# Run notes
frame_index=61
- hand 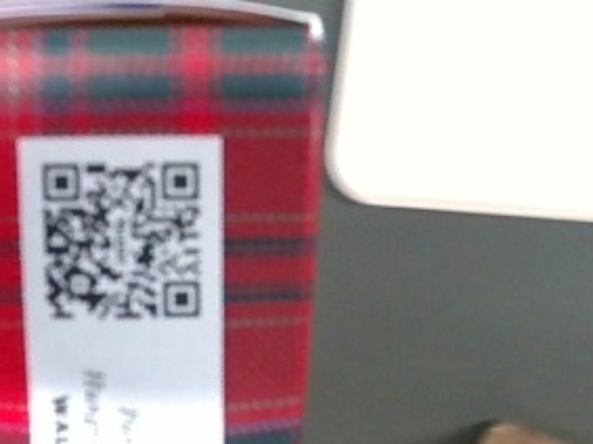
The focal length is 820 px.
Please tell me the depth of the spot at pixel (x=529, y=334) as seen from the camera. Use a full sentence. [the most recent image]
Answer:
From where the picture was taken, the spot at pixel (x=529, y=334) is about 591 mm away.
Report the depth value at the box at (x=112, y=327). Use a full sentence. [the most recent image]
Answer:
Along the camera's viewing axis, the box at (x=112, y=327) is 78 mm out.
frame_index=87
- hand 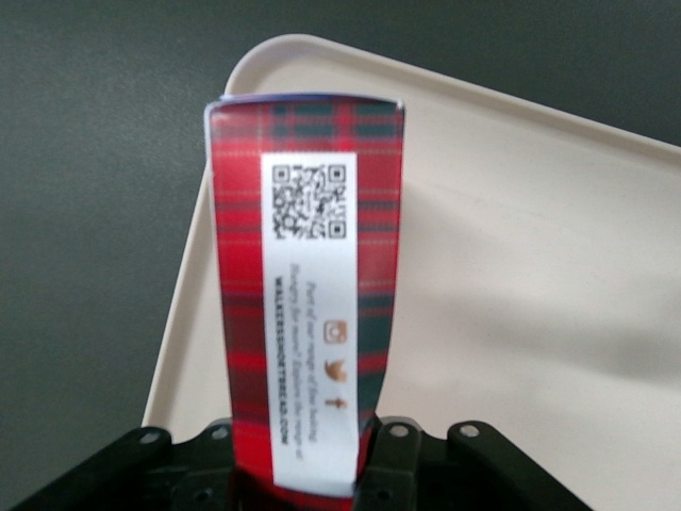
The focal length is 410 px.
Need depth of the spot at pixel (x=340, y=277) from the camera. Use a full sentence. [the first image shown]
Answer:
The estimated depth of the spot at pixel (x=340, y=277) from the camera is 557 mm.
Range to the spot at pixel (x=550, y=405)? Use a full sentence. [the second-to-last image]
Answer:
The range from the camera to the spot at pixel (x=550, y=405) is 608 mm.
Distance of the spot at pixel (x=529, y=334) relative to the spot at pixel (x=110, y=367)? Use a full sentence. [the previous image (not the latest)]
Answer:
The spot at pixel (x=110, y=367) and the spot at pixel (x=529, y=334) sit about 547 mm from each other.
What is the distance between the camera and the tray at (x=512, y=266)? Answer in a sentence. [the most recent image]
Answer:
The distance between the camera and the tray at (x=512, y=266) comes out to 212 mm.
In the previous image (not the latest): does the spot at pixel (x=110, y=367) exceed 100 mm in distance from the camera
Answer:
no
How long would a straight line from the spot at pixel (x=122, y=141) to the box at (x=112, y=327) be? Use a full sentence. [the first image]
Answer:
The Euclidean distance from the spot at pixel (x=122, y=141) to the box at (x=112, y=327) measures 18 mm.
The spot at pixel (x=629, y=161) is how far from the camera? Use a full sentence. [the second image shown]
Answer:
Looking through the camera, the spot at pixel (x=629, y=161) is about 211 mm away.
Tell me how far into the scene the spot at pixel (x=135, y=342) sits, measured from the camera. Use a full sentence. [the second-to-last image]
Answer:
The spot at pixel (x=135, y=342) lies at roughly 79 mm from the camera.
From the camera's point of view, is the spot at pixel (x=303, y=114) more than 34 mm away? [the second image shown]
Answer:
yes
